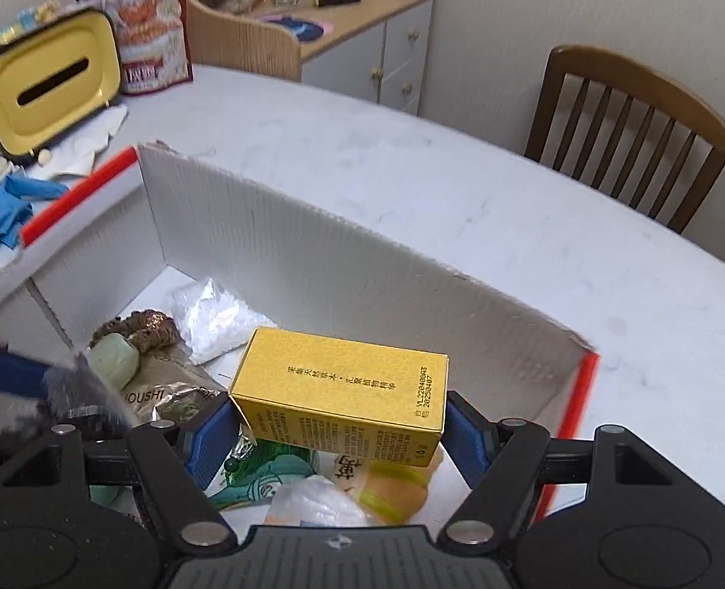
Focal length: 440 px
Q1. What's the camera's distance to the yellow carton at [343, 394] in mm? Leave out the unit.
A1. 113

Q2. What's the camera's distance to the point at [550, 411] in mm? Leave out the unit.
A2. 191

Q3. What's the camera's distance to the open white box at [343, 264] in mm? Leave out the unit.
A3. 222

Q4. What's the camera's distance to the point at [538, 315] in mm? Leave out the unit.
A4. 180

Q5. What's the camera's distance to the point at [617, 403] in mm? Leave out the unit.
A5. 278

